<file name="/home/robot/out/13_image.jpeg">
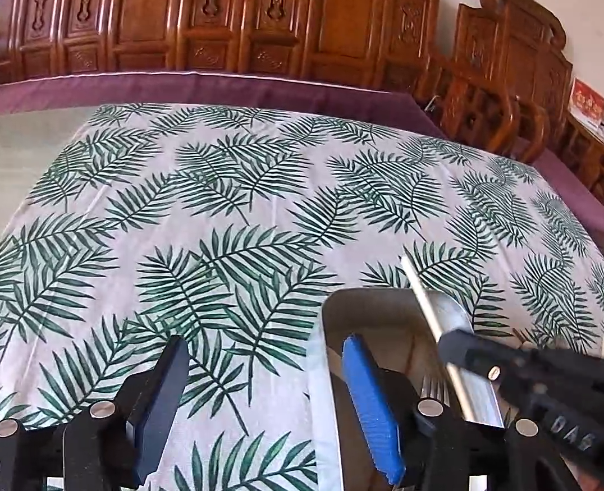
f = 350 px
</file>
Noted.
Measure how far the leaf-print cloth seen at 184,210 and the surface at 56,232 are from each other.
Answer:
5.6 inches.
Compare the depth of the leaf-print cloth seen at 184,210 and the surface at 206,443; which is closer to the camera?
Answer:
The surface at 206,443.
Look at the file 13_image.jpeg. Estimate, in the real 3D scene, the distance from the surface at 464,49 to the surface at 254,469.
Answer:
58.0 inches.
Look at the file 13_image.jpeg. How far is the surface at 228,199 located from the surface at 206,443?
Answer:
10.2 inches.
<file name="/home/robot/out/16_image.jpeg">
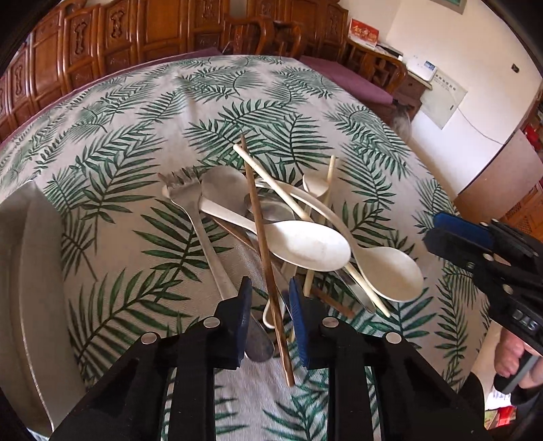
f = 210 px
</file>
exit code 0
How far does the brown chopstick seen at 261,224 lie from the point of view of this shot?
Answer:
5.8 inches.
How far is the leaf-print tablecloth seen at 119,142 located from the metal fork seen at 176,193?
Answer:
5.6 inches.
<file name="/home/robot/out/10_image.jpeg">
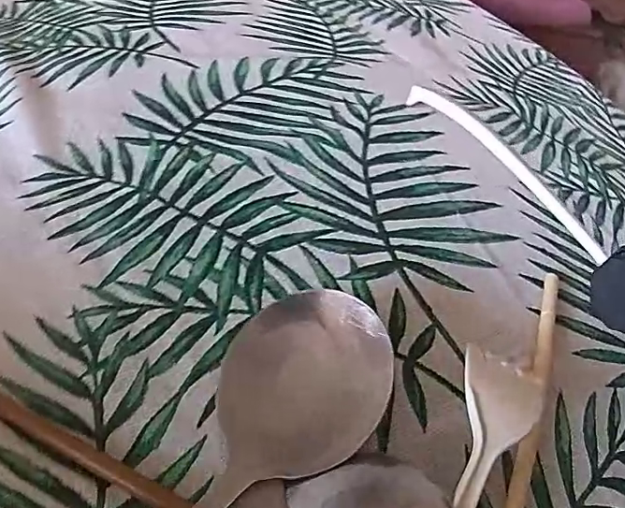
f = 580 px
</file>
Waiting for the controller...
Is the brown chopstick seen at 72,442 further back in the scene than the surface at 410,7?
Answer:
No.
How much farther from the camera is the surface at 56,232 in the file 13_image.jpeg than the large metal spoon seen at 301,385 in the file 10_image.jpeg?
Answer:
5.8 inches.
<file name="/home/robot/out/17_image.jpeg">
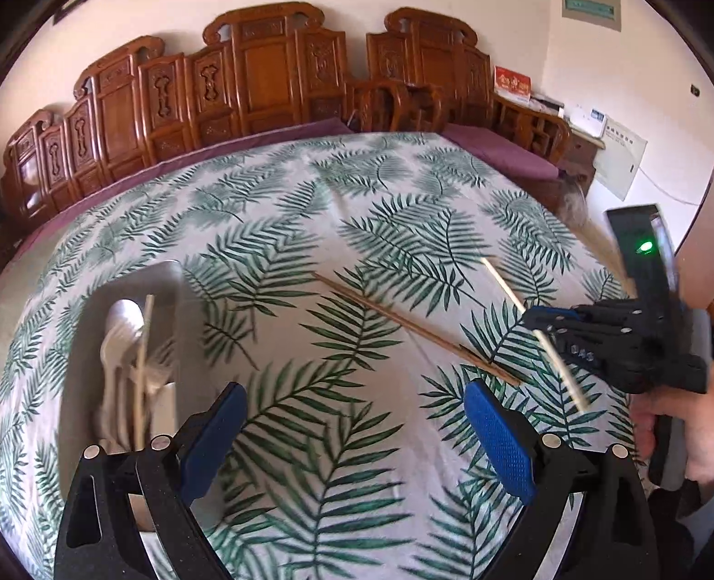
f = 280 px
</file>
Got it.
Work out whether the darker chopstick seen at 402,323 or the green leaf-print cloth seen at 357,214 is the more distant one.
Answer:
The green leaf-print cloth.
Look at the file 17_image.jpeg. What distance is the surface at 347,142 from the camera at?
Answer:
21.5 inches.
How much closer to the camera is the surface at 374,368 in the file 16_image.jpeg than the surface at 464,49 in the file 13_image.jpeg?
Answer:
41.2 inches.
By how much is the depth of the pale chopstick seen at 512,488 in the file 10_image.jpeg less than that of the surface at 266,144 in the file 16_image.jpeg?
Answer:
3.1 inches.
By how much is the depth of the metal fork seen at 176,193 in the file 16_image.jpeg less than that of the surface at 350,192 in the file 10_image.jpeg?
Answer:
2.6 inches.
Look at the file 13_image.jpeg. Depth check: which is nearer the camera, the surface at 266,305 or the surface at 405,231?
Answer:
The surface at 266,305.
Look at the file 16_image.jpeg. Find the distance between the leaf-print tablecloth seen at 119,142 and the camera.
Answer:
7.4 inches.
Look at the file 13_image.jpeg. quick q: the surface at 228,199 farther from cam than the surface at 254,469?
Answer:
Yes.
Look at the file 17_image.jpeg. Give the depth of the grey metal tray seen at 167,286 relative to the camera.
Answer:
8.4 inches.
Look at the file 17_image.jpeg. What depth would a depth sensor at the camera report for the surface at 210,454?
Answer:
2.9 inches.
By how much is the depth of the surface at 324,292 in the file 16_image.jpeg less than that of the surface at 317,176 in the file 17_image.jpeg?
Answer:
10.7 inches.
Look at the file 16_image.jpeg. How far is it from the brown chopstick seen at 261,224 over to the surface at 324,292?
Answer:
2.7 inches.
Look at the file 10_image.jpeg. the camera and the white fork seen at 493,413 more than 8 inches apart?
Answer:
No.
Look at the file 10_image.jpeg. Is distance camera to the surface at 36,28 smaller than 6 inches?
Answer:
No.
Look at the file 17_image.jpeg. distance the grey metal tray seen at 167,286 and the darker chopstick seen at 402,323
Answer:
8.3 inches.
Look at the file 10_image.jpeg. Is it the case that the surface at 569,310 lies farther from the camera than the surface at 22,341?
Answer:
Yes.
